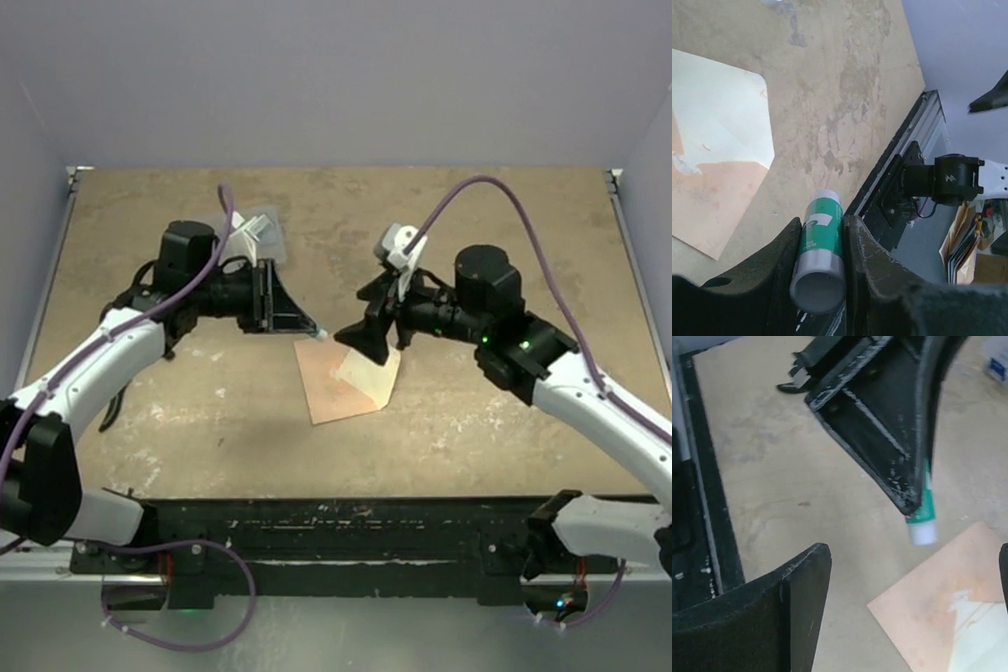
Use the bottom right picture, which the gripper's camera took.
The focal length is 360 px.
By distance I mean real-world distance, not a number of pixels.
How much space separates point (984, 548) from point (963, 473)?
0.10 m

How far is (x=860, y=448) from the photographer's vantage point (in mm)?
215

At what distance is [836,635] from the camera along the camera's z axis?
1.281 feet

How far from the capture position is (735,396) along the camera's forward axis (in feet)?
1.94

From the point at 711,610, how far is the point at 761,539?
0.39m

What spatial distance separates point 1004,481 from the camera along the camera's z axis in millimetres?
411

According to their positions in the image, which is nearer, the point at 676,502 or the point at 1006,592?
the point at 1006,592

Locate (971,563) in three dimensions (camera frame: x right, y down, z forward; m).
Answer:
(0.143, 0.065, 0.378)

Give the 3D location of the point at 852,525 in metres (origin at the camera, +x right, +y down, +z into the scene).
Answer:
(0.016, 0.026, 0.442)

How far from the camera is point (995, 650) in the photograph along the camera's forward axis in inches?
13.12

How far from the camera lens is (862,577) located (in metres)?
0.41

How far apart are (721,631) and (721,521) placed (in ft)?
1.45

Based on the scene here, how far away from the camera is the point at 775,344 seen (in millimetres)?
621

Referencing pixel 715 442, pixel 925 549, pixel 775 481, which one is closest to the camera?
pixel 925 549

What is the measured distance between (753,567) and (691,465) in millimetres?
182

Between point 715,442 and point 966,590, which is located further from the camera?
point 715,442

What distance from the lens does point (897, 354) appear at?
0.19m

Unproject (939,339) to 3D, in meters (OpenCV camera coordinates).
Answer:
(0.051, -0.084, 0.180)

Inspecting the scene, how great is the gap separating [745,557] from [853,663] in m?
0.18

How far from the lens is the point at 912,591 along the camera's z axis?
15.09 inches

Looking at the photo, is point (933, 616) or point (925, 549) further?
point (925, 549)

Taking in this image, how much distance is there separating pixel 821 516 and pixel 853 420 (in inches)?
10.04

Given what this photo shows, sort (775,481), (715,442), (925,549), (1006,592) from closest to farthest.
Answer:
(1006,592), (925,549), (775,481), (715,442)
